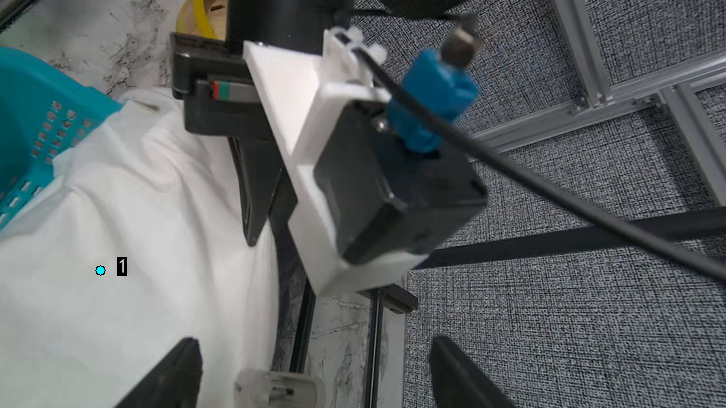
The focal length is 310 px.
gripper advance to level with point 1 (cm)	5.1
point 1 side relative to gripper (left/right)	left
